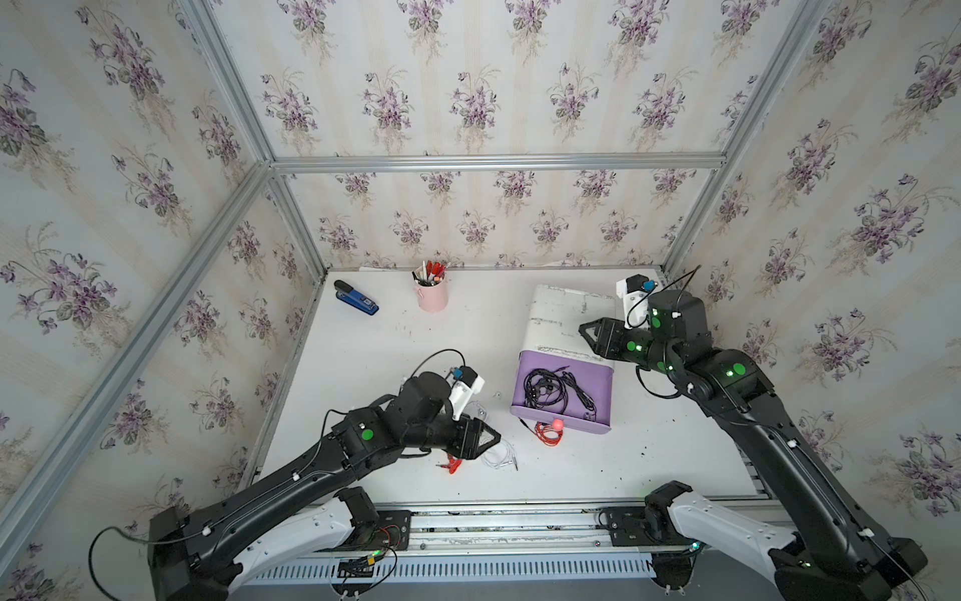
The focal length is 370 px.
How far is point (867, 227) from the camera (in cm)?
65.3
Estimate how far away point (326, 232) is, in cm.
115.0
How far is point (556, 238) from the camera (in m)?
1.193
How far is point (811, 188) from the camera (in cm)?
75.5
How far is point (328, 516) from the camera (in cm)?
60.4
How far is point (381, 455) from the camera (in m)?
0.495
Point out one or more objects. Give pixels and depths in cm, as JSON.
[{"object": "aluminium front rail", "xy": [440, 527], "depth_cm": 76.3}, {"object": "red wired earphones coiled", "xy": [551, 434], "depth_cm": 88.0}, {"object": "red scissors in cup", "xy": [436, 269], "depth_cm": 106.2}, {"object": "blue stapler", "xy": [346, 293], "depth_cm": 111.8}, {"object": "pink pen cup", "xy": [431, 299], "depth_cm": 112.3}]
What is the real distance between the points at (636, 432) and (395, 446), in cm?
62.8
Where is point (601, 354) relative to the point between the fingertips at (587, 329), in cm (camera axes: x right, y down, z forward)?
-0.6, 3.3, -10.4
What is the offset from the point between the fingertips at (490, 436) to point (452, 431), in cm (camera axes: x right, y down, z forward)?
-6.6, -3.9, -8.1
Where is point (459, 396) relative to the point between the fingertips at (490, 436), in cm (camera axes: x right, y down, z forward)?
-5.6, -8.7, -4.3
